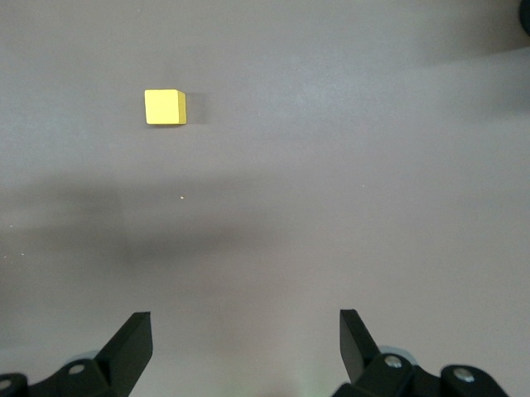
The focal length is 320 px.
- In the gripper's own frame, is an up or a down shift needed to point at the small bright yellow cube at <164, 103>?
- Go up.
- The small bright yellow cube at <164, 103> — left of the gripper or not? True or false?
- true
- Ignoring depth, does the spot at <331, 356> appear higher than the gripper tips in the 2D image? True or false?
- False.
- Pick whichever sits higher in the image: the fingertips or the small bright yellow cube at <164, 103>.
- The small bright yellow cube at <164, 103> is higher in the image.
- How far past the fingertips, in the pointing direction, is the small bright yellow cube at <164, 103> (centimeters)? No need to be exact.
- That'd be 33 centimeters.
